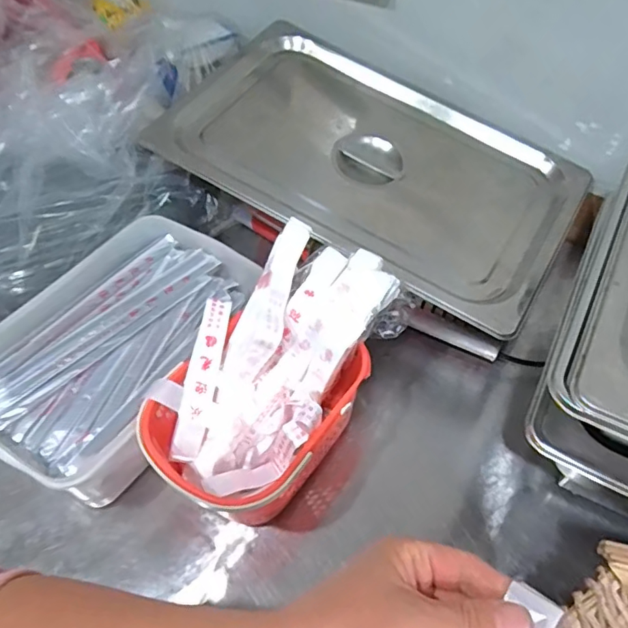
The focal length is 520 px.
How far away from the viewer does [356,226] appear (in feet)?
2.08

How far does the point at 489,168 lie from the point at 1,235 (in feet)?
2.10

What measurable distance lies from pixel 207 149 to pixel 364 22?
313mm

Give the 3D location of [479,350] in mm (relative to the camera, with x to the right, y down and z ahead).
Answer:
(202, 45, 630)

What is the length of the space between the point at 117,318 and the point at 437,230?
0.41 m

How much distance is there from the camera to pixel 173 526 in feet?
1.77

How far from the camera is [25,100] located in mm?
694

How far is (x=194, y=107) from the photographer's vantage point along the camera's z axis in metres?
0.72

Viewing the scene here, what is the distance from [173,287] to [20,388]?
20.0cm

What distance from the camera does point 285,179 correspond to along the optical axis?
2.214 feet

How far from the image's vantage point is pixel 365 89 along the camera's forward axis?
0.78 meters

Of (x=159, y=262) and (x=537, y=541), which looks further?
(x=159, y=262)

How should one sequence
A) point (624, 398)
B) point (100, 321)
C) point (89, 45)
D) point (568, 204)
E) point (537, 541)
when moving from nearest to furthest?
point (624, 398) → point (537, 541) → point (100, 321) → point (568, 204) → point (89, 45)

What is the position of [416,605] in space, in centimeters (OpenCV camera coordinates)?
(4.7, 13.4, 23.8)

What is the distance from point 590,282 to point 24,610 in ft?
1.47

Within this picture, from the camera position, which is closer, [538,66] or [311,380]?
[311,380]

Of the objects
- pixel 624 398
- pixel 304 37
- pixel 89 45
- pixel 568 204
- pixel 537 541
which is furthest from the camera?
pixel 89 45

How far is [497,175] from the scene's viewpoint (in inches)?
27.41

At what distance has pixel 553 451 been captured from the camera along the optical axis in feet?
1.36

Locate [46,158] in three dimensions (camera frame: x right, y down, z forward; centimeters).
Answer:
(-34.6, -20.1, 66.9)

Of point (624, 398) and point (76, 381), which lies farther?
point (76, 381)

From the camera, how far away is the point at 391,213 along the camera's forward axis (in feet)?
2.17

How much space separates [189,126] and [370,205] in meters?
0.28
